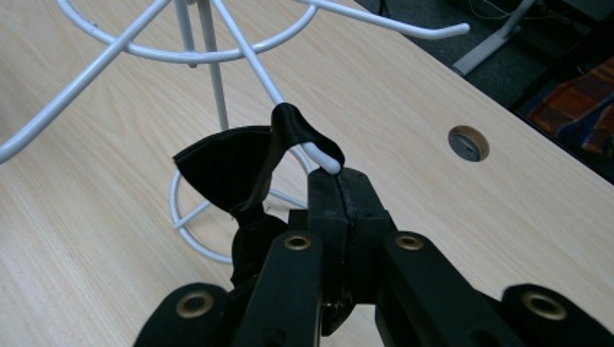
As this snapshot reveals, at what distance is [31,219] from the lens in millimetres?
270

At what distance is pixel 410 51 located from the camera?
0.43 m

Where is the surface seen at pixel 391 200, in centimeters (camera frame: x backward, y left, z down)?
(-32.0, -8.8, 2.6)

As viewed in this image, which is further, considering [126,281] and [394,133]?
[394,133]

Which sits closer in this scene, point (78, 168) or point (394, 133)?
point (78, 168)

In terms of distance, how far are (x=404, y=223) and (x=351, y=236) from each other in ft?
0.81

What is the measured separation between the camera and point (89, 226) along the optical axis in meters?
0.27

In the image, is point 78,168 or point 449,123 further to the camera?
point 449,123

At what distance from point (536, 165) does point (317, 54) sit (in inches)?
11.64

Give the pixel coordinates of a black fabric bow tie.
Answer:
(230, 168)

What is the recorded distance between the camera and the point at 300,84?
37.9 centimetres

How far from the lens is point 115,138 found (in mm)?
316

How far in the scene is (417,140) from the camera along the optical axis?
0.36 metres

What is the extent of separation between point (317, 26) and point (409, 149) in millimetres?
216

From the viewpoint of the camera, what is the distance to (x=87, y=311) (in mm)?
243

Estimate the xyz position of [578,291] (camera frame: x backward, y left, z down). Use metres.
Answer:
(-0.300, -0.262, 0.113)

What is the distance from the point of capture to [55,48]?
359mm

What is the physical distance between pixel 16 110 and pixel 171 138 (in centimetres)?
15.7
